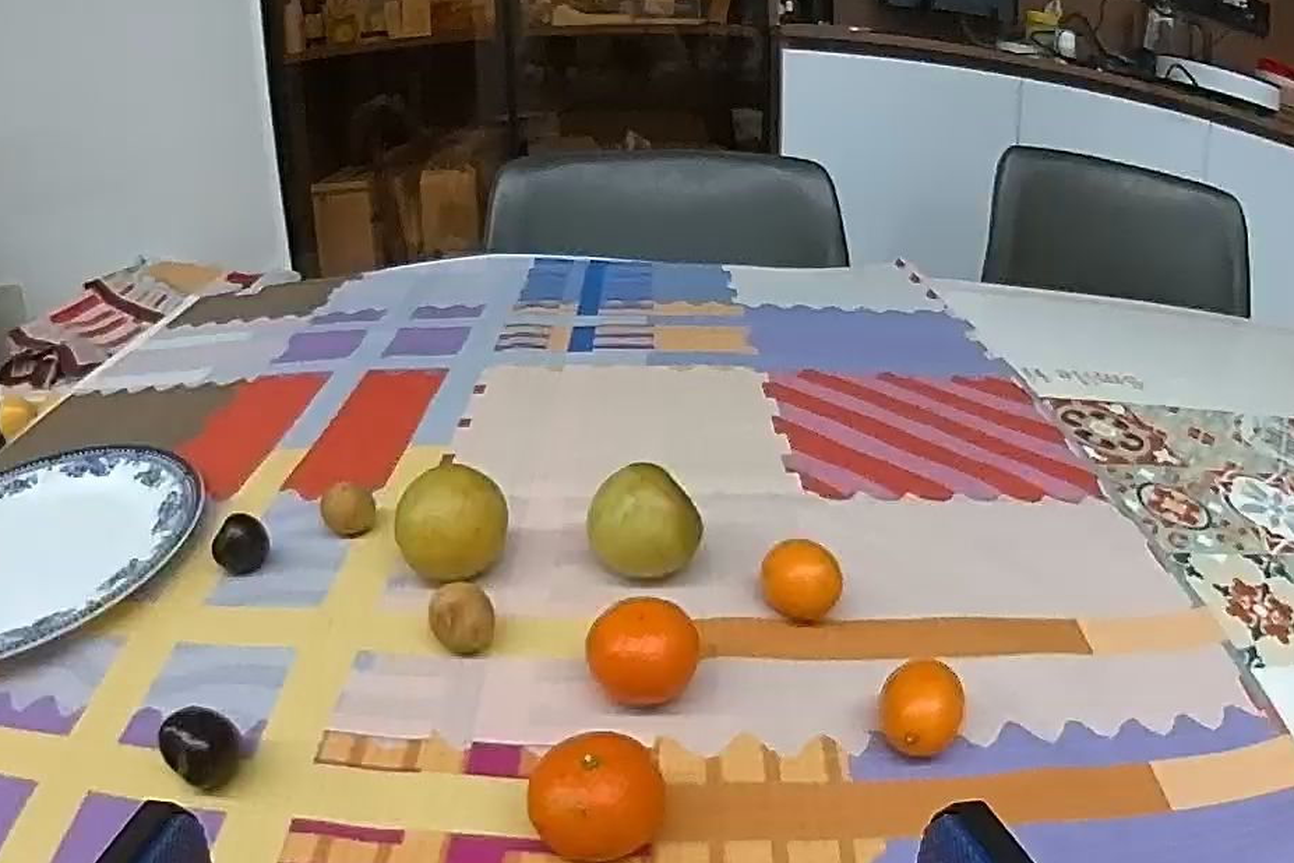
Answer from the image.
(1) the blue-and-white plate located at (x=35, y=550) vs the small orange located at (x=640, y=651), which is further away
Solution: the blue-and-white plate
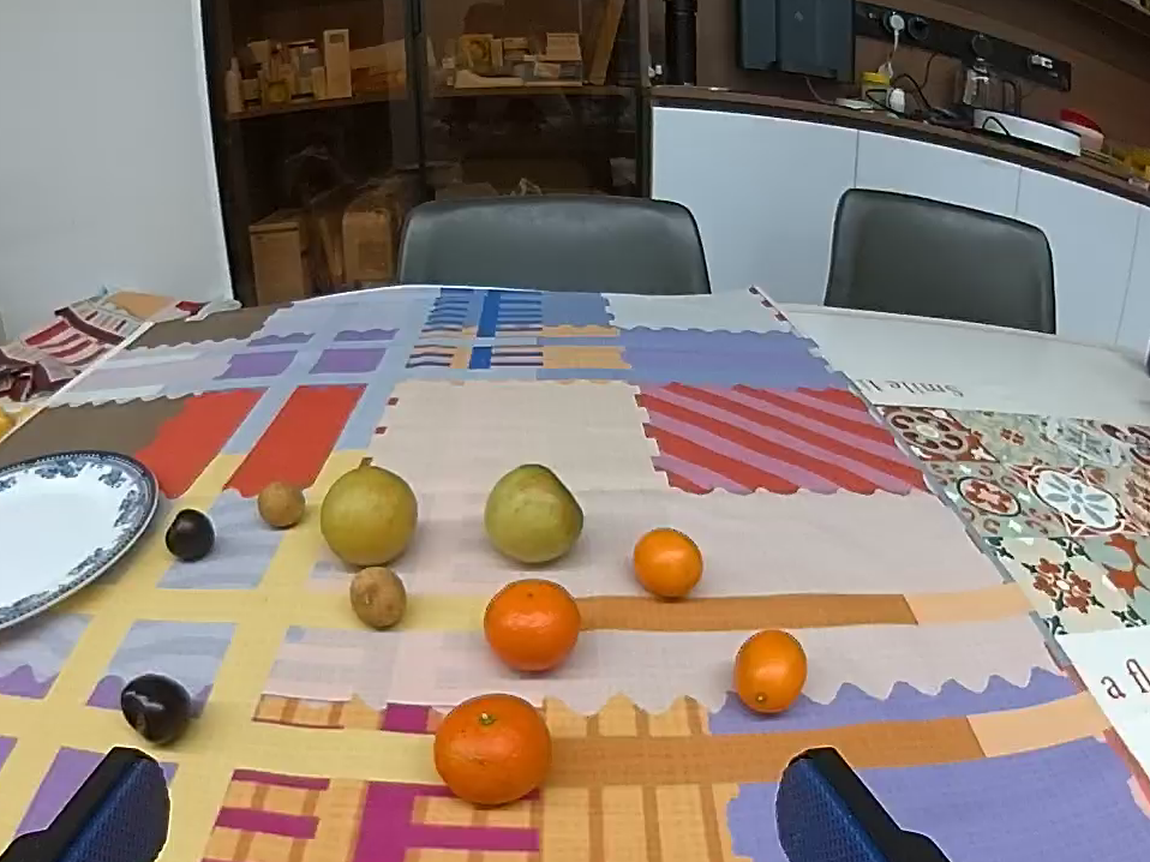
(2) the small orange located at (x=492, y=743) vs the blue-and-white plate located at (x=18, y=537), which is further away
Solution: the blue-and-white plate
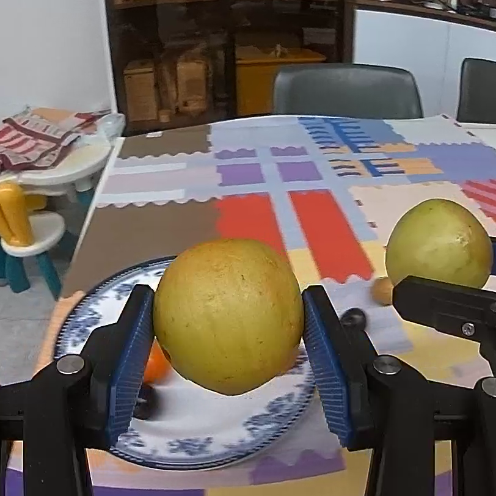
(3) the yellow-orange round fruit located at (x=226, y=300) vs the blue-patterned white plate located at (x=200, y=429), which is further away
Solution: the blue-patterned white plate
